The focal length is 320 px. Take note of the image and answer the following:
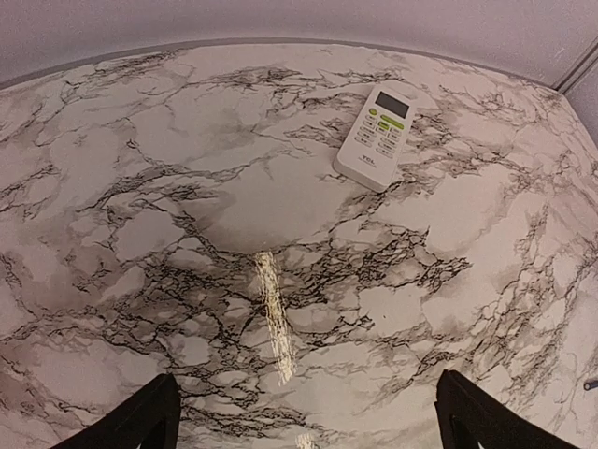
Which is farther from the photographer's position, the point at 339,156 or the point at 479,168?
the point at 479,168

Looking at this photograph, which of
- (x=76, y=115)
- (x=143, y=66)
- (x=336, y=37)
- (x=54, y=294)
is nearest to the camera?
(x=54, y=294)

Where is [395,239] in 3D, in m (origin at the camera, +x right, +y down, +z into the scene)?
(0.080, 0.008, 0.271)

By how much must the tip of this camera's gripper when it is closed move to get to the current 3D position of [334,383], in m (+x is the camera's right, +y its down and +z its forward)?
(0.020, 0.058, 0.119)

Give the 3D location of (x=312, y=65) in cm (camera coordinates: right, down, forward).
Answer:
(0.9, -20.2, 34.8)

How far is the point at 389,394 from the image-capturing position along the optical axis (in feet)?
0.706

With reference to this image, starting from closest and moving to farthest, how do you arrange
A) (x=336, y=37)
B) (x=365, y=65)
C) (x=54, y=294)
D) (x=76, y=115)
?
(x=54, y=294) → (x=76, y=115) → (x=365, y=65) → (x=336, y=37)

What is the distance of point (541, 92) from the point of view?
0.490 m

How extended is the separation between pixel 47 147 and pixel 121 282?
17.7cm

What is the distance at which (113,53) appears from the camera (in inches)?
12.01

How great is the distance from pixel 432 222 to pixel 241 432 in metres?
0.245

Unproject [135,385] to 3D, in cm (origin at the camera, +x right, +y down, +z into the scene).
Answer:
(-12.0, 10.9, 18.3)

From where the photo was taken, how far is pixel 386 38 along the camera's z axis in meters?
0.422

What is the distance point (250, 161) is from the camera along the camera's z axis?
0.274 m

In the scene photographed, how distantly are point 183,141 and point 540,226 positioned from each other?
420 millimetres

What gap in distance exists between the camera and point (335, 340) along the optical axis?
0.740 feet

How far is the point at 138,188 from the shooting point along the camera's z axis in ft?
0.797

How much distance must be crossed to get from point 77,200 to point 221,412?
0.692 ft

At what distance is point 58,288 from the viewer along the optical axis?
195 mm

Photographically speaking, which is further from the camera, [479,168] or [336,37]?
[336,37]

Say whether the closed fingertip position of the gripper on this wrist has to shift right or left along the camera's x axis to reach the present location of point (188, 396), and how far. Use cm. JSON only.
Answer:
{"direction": "left", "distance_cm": 8.2}

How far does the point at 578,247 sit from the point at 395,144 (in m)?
0.318

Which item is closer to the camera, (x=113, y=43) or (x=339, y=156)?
(x=339, y=156)

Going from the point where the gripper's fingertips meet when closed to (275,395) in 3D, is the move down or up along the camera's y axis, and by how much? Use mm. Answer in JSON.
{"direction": "down", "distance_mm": 62}

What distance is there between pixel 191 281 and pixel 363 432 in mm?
172

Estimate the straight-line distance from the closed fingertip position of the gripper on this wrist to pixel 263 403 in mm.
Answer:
128

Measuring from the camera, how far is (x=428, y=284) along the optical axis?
25.9cm
